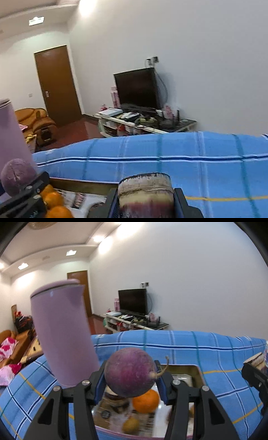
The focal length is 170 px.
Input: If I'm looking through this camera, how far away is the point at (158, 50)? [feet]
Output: That's 5.7 ft.
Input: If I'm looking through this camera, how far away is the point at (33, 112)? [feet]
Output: That's 11.1 ft.
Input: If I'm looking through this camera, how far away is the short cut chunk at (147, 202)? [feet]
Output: That's 0.3 ft.
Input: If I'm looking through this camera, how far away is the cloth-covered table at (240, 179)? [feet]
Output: That's 0.8 ft.
